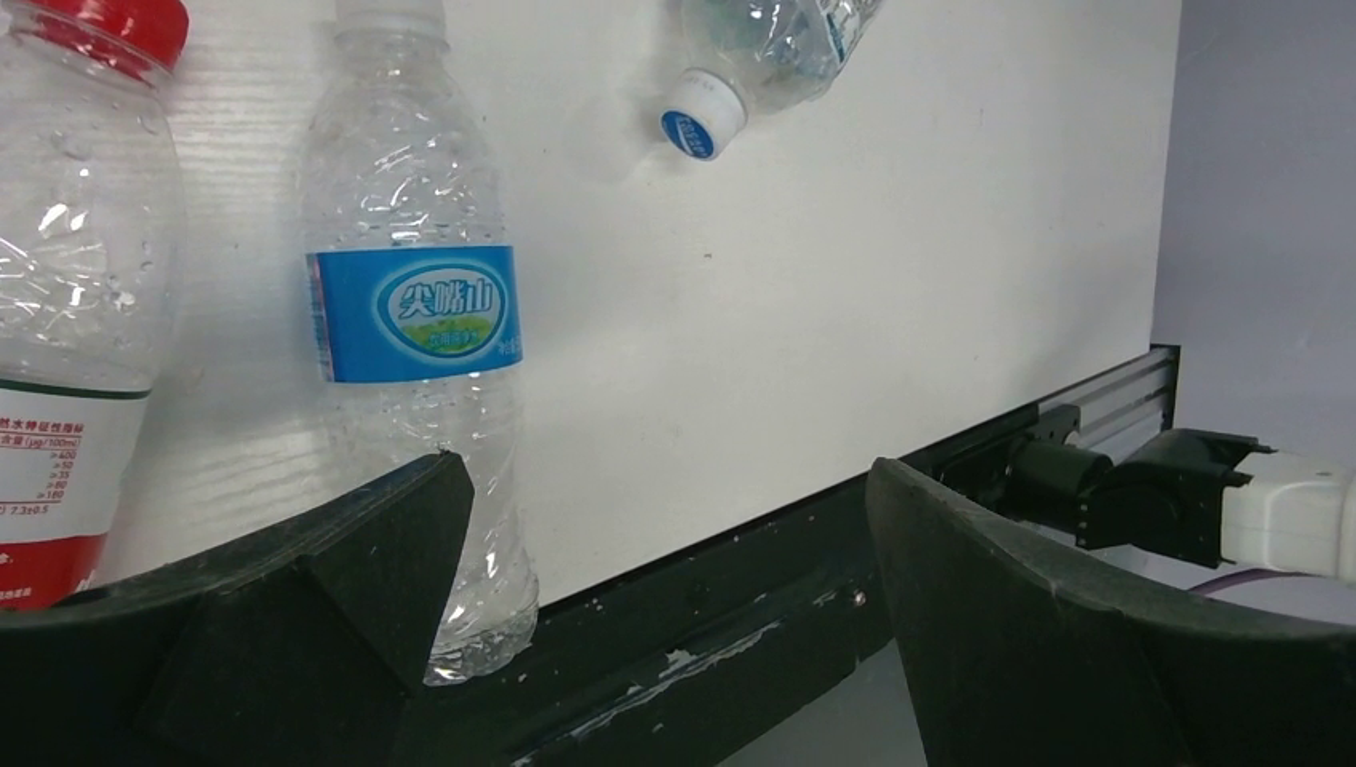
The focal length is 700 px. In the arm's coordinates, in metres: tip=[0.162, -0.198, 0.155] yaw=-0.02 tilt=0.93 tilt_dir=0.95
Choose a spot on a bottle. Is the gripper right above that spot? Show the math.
Bottle: pixel (402, 216)
Spot straight below the gripper: (502, 403)
Error right in the picture ≈ -0.023 m
Error up in the picture ≈ 0.060 m
Picture right, in the arm's axes = (cos(yaw), sin(yaw)) = (cos(-0.02), sin(-0.02)) = (1.000, -0.020)
Picture up, in the arm's axes = (-sin(yaw), cos(yaw)) = (0.020, 1.000)
Move = error right · picture right + error up · picture up = -0.023 · (1.000, -0.020) + 0.060 · (0.020, 1.000) = (-0.022, 0.060) m
New position = tip + move = (0.162, -0.198) + (-0.022, 0.060) = (0.140, -0.138) m
Length of the move = √((-0.022)² + 0.060²) = 0.064 m
Lined up (within 0.02 m)? 0.064 ≥ 0.02, so no
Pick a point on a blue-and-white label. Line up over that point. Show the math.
Blue-and-white label: pixel (416, 304)
Spot straight below the gripper: (502, 403)
Error right in the picture ≈ -0.026 m
Error up in the picture ≈ 0.032 m
Picture right, in the arm's axes = (cos(yaw), sin(yaw)) = (cos(-0.02), sin(-0.02)) = (1.000, -0.020)
Picture up, in the arm's axes = (-sin(yaw), cos(yaw)) = (0.020, 1.000)
Move = error right · picture right + error up · picture up = -0.026 · (1.000, -0.020) + 0.032 · (0.020, 1.000) = (-0.025, 0.033) m
New position = tip + move = (0.162, -0.198) + (-0.025, 0.033) = (0.137, -0.165) m
Length of the move = √((-0.025)² + 0.033²) = 0.041 m
Lined up before moving (within 0.02 m)? 0.041 ≥ 0.02, so no
